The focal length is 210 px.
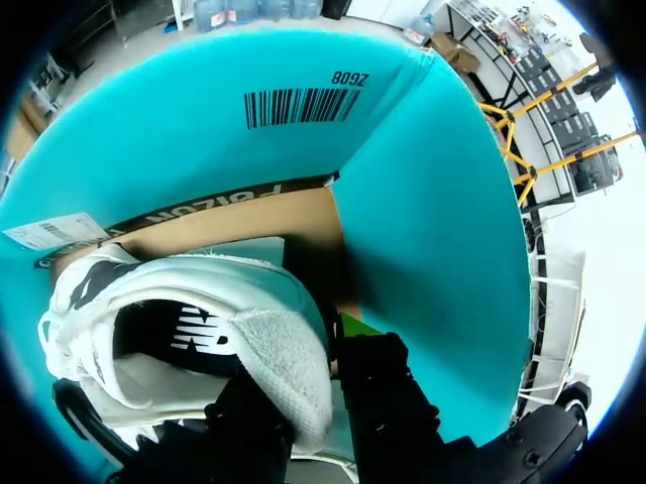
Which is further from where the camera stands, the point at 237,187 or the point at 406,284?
the point at 237,187

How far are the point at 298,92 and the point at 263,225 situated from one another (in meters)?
0.123

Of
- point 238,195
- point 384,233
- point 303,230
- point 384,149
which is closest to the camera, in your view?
point 384,149

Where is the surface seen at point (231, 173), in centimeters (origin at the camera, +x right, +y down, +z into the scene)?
(-5.4, -3.7, 11.1)

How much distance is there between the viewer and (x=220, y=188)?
0.409ft

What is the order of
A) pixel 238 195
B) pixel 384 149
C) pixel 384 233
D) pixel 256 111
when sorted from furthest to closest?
1. pixel 238 195
2. pixel 384 233
3. pixel 384 149
4. pixel 256 111

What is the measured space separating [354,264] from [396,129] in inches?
4.53

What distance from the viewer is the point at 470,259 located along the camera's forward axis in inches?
2.40

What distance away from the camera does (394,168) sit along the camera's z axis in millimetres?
92

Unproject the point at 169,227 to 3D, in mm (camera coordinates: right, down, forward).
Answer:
(-135, -9, 150)

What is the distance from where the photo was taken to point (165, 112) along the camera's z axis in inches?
1.83

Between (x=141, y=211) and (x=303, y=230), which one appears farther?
(x=303, y=230)

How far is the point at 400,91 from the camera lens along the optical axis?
0.212 feet

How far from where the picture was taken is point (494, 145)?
42mm

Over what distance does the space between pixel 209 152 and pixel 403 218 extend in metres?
0.095

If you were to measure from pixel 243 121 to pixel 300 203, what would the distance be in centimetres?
11.0

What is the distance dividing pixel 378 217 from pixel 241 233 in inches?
4.25

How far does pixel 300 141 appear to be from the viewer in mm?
96

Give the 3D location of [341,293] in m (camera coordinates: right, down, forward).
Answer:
(0.015, 0.048, 0.180)

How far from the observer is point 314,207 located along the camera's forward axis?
180 millimetres

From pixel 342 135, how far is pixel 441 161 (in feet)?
0.174

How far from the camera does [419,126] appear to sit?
0.068m

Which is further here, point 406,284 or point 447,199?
point 406,284
